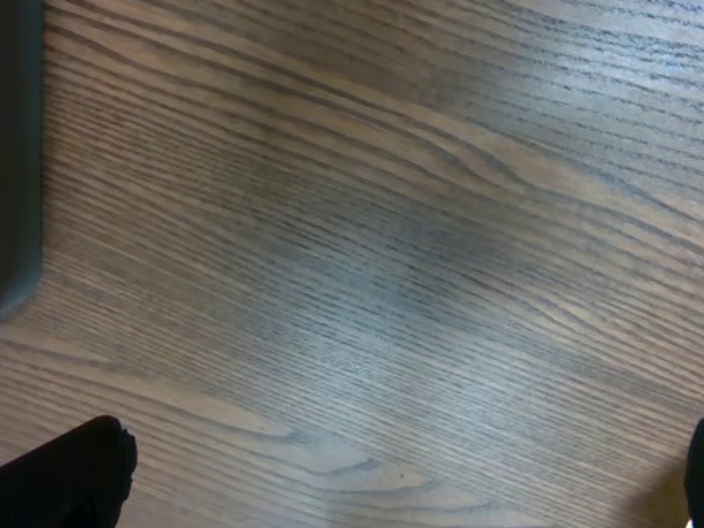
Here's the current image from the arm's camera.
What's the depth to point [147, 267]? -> 9.1 inches
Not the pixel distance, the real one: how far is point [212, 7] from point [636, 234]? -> 6.7 inches
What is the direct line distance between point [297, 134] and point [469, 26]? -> 2.8 inches
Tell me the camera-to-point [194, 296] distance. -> 9.2 inches
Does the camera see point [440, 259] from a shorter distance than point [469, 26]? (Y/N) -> N
